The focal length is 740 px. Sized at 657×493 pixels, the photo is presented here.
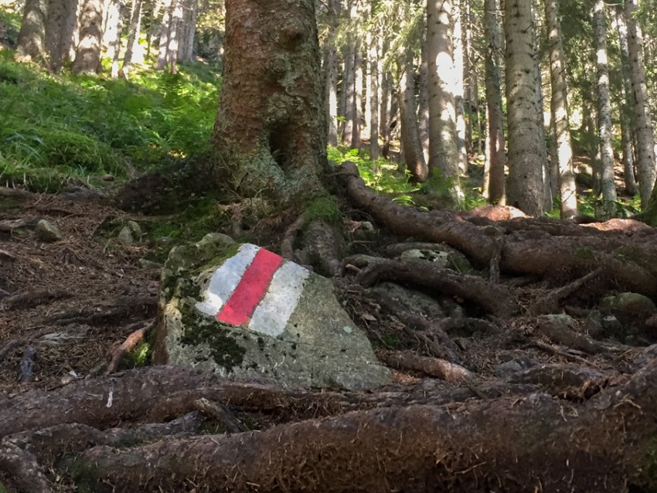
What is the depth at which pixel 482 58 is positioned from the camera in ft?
68.8

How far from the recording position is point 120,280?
4.71 m

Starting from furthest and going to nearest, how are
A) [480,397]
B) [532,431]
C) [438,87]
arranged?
[438,87]
[480,397]
[532,431]

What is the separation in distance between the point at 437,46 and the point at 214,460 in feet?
33.2

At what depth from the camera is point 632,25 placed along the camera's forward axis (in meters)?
16.3

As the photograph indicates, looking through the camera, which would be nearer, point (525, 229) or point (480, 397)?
point (480, 397)

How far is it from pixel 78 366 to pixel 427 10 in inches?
370

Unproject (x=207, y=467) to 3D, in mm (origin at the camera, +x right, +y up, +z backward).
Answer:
(-323, -601, -2074)

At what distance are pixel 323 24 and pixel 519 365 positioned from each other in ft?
59.3

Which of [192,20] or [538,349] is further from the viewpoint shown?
[192,20]

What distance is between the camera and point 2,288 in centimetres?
452

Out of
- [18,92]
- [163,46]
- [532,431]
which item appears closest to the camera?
[532,431]

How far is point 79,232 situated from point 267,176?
4.67 ft

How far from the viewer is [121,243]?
531 centimetres

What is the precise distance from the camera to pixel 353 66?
26.0 metres

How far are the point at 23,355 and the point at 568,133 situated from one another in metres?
16.0

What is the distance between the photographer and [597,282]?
14.1 ft

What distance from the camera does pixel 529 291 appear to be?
176 inches

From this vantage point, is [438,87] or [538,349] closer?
[538,349]

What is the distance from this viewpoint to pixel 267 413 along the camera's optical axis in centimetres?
251

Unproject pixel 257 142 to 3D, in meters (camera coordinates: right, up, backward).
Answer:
(-0.49, 0.74, -5.27)

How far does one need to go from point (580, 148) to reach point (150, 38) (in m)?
27.9

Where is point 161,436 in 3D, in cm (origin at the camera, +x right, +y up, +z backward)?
(-51, -59, -238)
